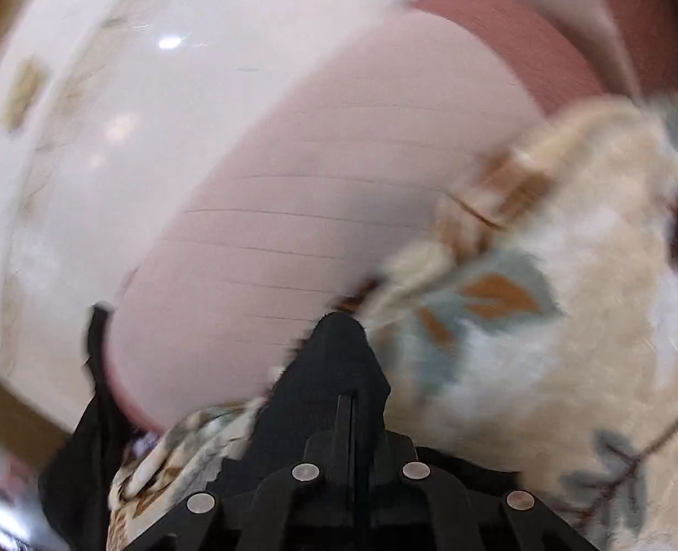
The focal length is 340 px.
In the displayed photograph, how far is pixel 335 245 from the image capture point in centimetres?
30.2

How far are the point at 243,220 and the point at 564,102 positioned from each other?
0.312 metres

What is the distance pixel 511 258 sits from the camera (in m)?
0.200

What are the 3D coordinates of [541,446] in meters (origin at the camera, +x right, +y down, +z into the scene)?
(0.095, 0.078, 0.124)

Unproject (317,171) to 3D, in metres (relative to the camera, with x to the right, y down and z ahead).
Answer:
(-0.020, -0.092, 0.292)

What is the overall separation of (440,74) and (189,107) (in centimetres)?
37.7

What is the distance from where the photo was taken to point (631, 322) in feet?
0.401

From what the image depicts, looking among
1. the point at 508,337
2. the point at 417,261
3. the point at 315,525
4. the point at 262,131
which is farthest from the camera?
the point at 262,131

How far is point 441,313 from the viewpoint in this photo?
0.736ft

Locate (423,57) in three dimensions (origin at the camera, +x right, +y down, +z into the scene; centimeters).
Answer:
(7.0, -19.5, 25.0)

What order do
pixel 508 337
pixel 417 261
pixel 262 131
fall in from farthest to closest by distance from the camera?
pixel 262 131 → pixel 417 261 → pixel 508 337

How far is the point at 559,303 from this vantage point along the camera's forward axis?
0.532ft

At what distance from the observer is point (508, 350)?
173 millimetres

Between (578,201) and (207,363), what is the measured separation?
15.88 inches

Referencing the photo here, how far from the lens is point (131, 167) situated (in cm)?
48.7

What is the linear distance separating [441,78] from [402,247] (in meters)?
0.153

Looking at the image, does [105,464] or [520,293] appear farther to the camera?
[105,464]

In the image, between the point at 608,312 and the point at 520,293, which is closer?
the point at 608,312

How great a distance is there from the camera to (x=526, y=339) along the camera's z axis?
16.7 cm

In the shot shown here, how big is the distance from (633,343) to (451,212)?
0.518 ft

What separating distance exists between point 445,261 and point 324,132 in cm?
15.6

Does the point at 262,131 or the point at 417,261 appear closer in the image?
the point at 417,261

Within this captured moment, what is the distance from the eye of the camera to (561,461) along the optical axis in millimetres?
112
